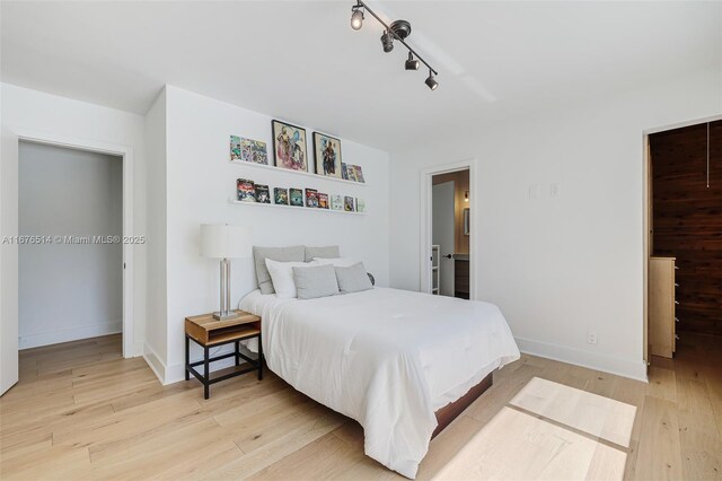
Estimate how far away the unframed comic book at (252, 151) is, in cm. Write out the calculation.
Endpoints: (241, 151), (267, 151)
Real size ≈ 26.7 cm
Size in pixels = 267 - 241 = 26 px
Focal length ≈ 320 px
Distance = focal length * real size / size in pixels = 320 * 26.7 / 26 = 328.6 cm
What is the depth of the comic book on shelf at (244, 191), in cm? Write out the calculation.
Endpoints: (245, 178), (245, 201)
Real size ≈ 22.6 cm
Size in pixels = 201 - 178 = 23 px
Distance = focal length * real size / size in pixels = 320 * 22.6 / 23 = 314.4 cm
